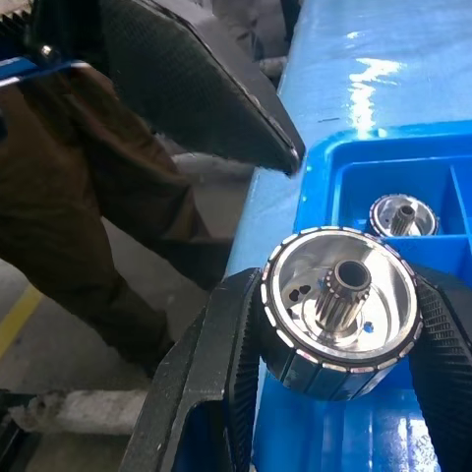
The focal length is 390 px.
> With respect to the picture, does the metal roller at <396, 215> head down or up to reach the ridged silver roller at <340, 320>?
down
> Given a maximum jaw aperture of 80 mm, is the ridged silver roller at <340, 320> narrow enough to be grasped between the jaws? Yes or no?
Yes.
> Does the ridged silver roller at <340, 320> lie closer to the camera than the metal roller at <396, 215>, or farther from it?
closer
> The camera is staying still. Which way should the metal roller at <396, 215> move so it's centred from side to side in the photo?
left
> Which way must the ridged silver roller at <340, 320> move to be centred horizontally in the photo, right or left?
left
